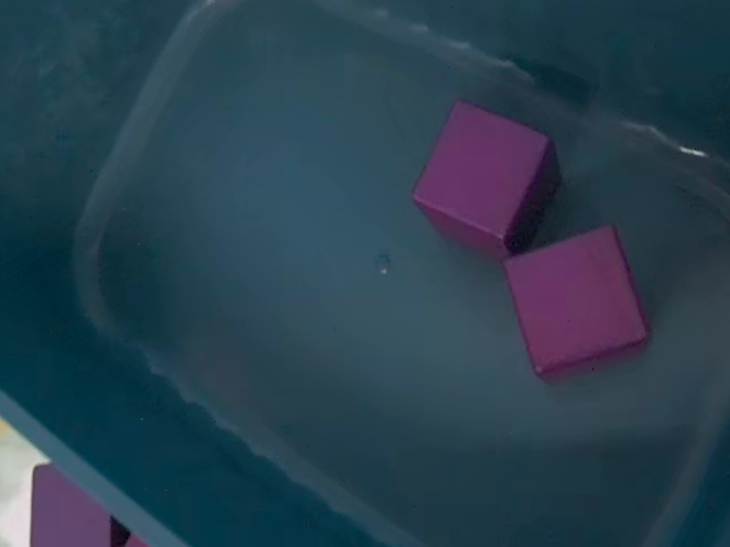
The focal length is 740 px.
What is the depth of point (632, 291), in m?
0.18
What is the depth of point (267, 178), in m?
0.25
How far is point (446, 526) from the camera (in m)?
0.21
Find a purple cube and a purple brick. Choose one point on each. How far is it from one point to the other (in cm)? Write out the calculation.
Purple cube: at (491, 176), depth ≈ 19.6 cm
Purple brick: at (573, 286), depth ≈ 18.5 cm
Offset in the image plane ≈ 3.3 cm
Depth offset = 19.6 − 18.5 = 1.1 cm
Total distance = √(offset in the image plane² + depth offset²) = √(3.3² + 1.1²) = 3.5 cm
